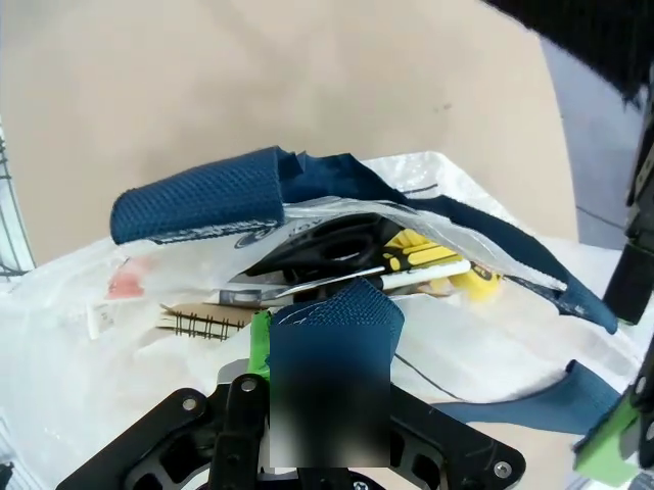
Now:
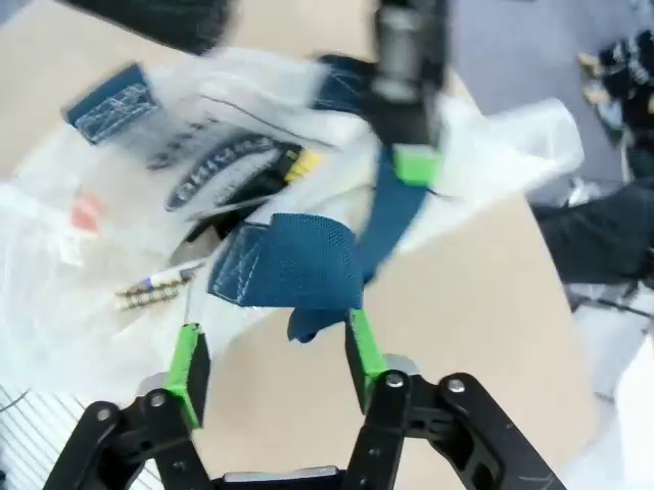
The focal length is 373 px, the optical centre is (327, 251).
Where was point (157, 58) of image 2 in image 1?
[263, 14]
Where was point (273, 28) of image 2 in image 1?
[407, 26]
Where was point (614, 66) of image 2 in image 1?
out of view
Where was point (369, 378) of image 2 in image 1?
on the gripper
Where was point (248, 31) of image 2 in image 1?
[379, 19]
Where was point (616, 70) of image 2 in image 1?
out of view
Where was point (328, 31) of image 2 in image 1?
[466, 53]
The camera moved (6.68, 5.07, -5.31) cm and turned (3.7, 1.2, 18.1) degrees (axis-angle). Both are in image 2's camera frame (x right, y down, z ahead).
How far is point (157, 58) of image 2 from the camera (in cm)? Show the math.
In image 1: (263, 14)
Lens distortion: too large to triangulate
Estimated depth: about 35.7 cm
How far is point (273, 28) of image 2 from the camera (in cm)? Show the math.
In image 1: (407, 26)
Lens distortion: too large to triangulate
Estimated depth: about 38.1 cm
